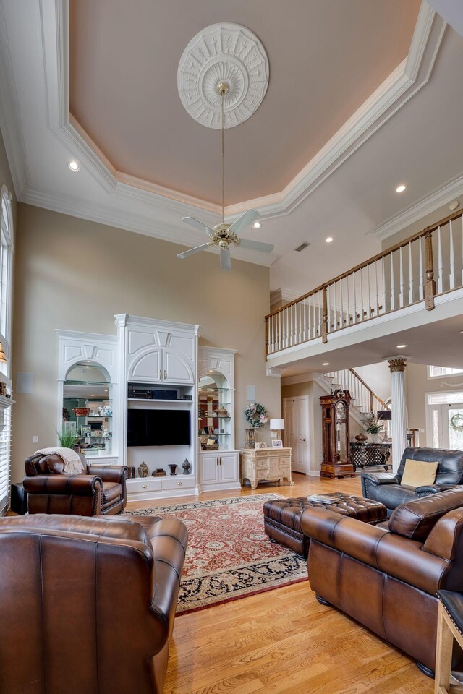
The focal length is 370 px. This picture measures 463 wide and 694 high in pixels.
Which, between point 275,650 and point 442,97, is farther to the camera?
point 442,97

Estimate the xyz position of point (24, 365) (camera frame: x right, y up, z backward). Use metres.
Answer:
(-3.33, -0.30, -5.97)

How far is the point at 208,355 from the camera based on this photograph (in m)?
7.68

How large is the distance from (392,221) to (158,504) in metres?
6.78

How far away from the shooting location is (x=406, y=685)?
1.95 m

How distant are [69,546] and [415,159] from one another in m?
6.52

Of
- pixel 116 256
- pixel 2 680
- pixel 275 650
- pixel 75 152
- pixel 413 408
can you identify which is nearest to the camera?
pixel 2 680

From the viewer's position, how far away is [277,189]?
680cm

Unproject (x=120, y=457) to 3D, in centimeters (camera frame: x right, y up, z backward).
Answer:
(-186, -186, -625)

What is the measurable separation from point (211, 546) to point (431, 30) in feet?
19.2

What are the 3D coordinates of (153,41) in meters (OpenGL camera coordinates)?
(-0.86, 3.39, -4.13)

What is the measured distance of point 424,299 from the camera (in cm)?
502

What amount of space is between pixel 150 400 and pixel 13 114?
4584 mm

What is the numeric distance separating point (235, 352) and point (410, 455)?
12.7 feet

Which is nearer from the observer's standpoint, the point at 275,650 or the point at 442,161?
the point at 275,650

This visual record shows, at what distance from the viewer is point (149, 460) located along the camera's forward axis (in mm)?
6742

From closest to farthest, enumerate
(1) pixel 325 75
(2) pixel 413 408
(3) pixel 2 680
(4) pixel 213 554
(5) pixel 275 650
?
(3) pixel 2 680, (5) pixel 275 650, (4) pixel 213 554, (1) pixel 325 75, (2) pixel 413 408

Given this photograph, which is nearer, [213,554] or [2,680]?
[2,680]

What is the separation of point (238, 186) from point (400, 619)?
6449 millimetres

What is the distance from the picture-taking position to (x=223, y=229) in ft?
14.8

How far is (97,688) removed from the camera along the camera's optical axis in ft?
4.65

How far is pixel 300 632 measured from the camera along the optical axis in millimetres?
2422

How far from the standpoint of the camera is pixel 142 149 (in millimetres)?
5730
